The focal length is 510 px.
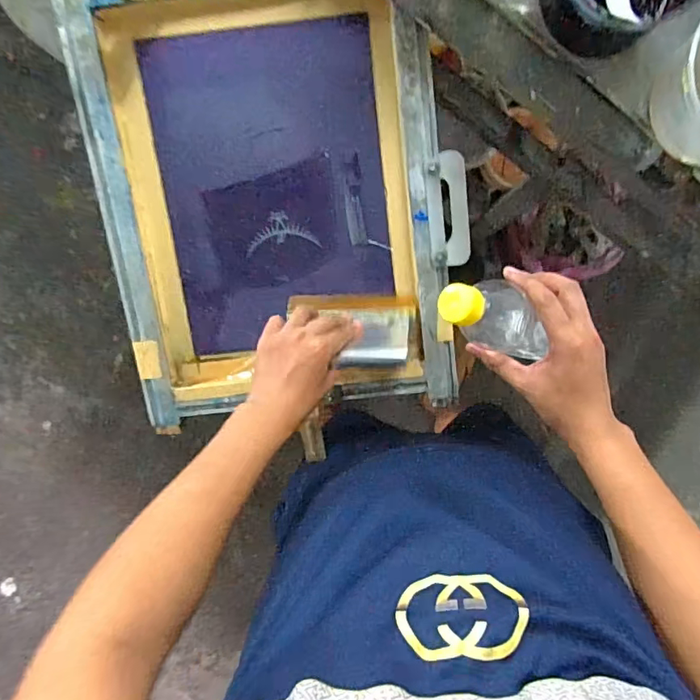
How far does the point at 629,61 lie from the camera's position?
491 mm

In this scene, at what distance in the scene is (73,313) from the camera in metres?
1.437

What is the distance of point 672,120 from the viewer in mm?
471

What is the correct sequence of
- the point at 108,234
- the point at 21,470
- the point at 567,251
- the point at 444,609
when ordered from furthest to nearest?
1. the point at 21,470
2. the point at 567,251
3. the point at 108,234
4. the point at 444,609

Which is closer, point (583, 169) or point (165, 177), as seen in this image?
point (583, 169)

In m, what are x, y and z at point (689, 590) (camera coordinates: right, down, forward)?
(0.254, 0.179, 0.342)

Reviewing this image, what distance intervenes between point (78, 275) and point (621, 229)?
132.6 centimetres

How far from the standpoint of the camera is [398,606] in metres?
0.258

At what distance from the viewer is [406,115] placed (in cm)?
60.1

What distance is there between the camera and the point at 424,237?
612 millimetres

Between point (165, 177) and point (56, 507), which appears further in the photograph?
point (56, 507)

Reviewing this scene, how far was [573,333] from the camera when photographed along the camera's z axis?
1.357ft

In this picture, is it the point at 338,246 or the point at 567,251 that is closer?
the point at 338,246

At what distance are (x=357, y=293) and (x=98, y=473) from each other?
44.91 inches

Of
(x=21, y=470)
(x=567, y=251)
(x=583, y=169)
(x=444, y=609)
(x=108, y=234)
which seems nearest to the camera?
(x=444, y=609)

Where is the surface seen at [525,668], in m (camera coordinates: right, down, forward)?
(0.086, 0.154, 0.227)

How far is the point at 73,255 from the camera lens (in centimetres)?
143.2

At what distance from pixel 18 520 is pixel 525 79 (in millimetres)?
1625

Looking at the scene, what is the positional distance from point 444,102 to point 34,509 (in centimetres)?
150.2

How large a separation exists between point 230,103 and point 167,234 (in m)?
0.175

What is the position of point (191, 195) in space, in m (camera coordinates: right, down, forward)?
(-0.189, -0.187, 0.666)

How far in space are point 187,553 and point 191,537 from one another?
1.3 cm

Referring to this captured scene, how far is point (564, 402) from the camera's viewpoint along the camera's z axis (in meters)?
0.423
